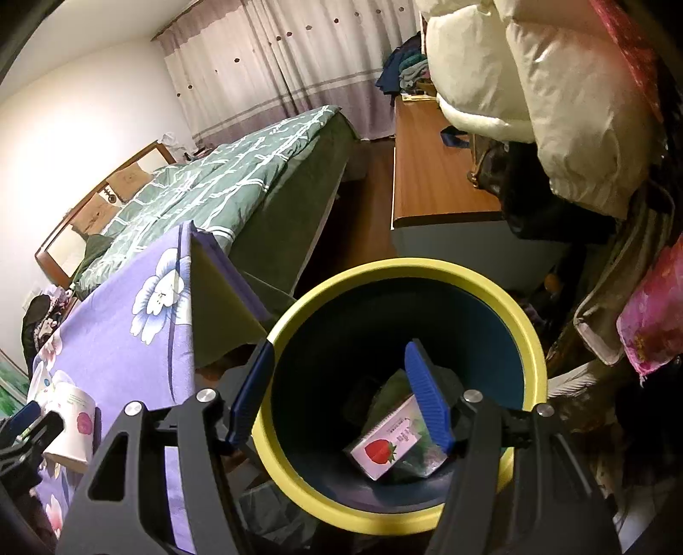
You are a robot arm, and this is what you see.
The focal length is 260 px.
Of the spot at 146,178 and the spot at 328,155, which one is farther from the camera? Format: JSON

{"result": "spot at 146,178"}

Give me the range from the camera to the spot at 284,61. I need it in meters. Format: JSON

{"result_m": 2.07}

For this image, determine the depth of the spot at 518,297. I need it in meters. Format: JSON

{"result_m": 0.56}

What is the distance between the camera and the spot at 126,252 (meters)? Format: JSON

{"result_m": 1.00}

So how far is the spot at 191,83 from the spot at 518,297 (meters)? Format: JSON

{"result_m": 3.89}

